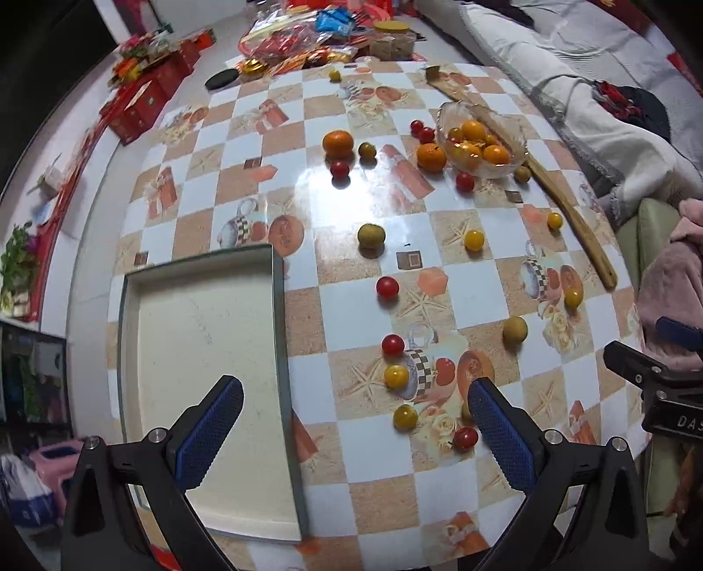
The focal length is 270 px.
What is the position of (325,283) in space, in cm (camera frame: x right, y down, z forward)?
(-2.8, -1.6, 26.8)

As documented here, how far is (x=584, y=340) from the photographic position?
0.775 feet

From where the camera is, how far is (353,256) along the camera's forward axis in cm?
27.4

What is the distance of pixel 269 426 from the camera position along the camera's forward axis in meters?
0.231

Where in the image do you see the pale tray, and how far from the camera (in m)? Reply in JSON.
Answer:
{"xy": [279, 352], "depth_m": 0.229}

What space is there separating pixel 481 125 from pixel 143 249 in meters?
0.495

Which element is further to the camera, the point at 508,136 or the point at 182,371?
the point at 508,136

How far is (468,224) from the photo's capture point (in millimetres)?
278

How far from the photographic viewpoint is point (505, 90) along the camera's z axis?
13.46 inches

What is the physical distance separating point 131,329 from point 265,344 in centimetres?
18.7

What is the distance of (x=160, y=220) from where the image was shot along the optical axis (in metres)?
0.302

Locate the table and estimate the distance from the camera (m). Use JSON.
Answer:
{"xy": [374, 207], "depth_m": 0.288}

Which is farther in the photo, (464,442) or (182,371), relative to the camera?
(182,371)

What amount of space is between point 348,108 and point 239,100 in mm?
219

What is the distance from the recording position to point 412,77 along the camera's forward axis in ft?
1.189

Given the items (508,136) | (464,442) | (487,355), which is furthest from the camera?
(508,136)

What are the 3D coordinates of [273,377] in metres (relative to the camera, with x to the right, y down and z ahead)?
(-0.077, 0.073, 0.243)

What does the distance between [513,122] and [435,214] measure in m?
0.193

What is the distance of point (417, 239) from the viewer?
276 millimetres
